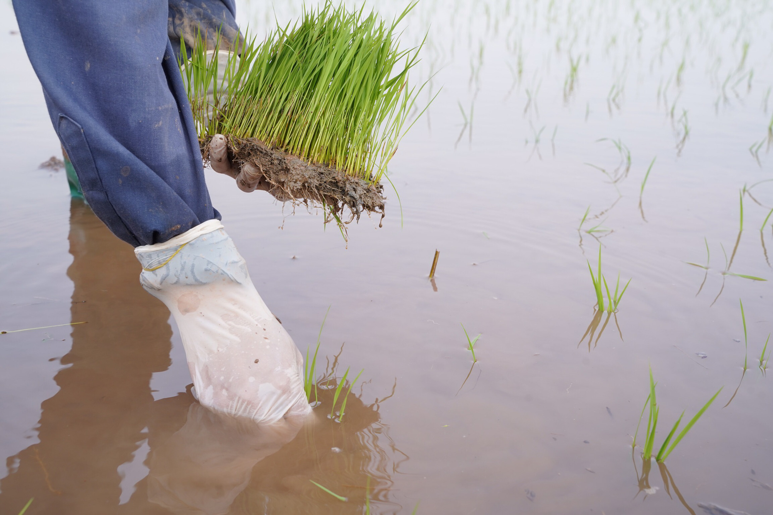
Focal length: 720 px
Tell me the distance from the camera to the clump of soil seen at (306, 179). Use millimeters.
788
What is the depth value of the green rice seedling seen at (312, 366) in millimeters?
708
